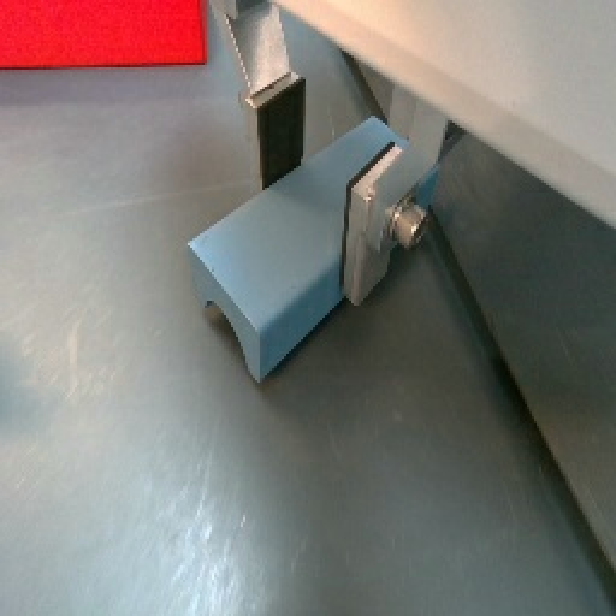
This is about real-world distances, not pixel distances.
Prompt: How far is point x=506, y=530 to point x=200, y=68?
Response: 239 mm

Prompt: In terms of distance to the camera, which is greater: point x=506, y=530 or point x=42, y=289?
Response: Point x=42, y=289

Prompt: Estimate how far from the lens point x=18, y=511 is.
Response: 111 mm

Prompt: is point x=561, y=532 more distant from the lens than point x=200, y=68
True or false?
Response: False

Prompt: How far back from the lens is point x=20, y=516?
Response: 111 mm

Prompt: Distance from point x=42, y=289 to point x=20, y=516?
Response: 67 mm

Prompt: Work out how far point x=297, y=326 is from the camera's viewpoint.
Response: 135 mm

